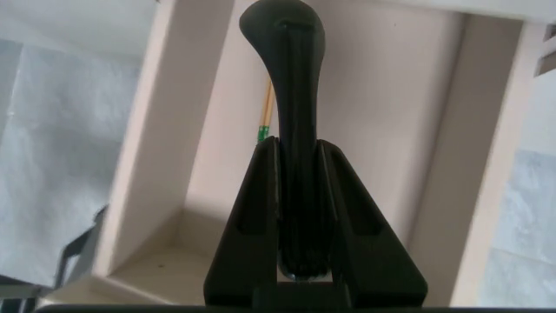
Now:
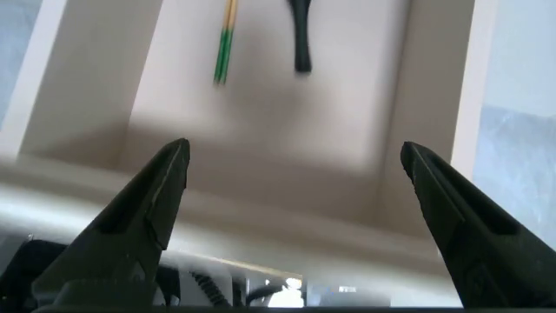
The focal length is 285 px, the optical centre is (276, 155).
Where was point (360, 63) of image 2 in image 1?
[393, 156]
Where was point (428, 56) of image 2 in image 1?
[456, 182]
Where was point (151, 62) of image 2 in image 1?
[202, 153]
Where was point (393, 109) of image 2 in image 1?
[422, 209]
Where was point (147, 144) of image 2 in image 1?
[199, 224]
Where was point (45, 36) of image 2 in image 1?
[121, 190]
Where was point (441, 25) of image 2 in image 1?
[470, 157]
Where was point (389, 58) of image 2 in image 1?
[425, 152]
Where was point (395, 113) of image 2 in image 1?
[424, 216]
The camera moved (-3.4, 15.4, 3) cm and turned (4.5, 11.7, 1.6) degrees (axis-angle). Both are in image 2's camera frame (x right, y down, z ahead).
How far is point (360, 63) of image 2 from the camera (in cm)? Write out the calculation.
In image 1: (393, 156)
Lens distortion: small
With the camera's turn undone = (393, 156) rotated by (-4.5, -11.7, -1.6) degrees = (330, 175)
Shift in y = 175 - 63 = 112 px
Pixels from centre = 175 - 155 = 20 px
Depth = (focal length × move down - pixels from centre × move ahead) / shift = (285 × 15.4 - 20 × 3) / 112 = (4389 - 60) / 112 = 4329 / 112 = 38.7 cm
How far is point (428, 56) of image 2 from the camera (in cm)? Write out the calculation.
In image 1: (456, 182)
Lens distortion: small
With the camera's turn undone = (456, 182) rotated by (-4.5, -11.7, -1.6) degrees = (385, 197)
Shift in y = 197 - 56 = 141 px
Pixels from centre = 197 - 155 = 42 px
Depth = (focal length × move down - pixels from centre × move ahead) / shift = (285 × 15.4 - 42 × 3) / 141 = (4389 - 126) / 141 = 4263 / 141 = 30.2 cm
